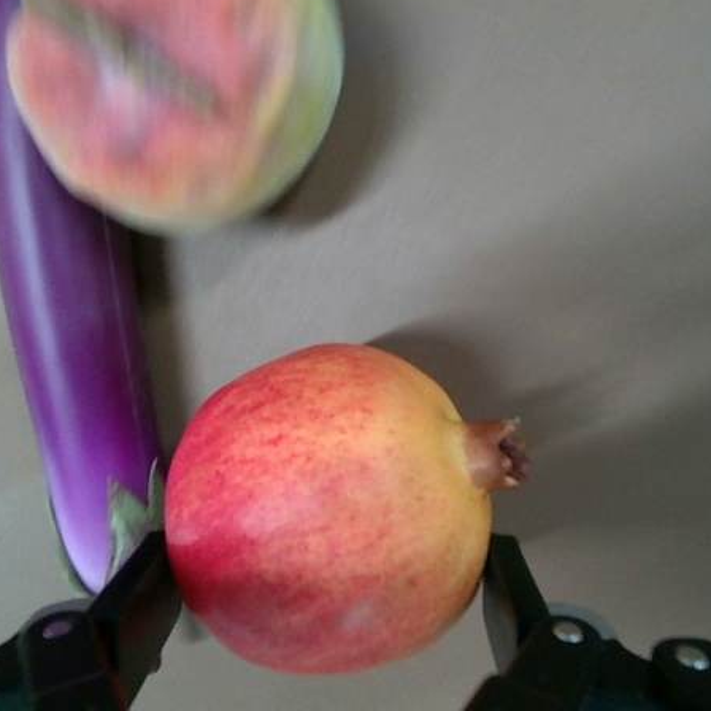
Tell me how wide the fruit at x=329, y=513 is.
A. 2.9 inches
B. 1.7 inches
A. 2.9 inches
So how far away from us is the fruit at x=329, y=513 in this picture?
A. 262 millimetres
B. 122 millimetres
B. 122 millimetres
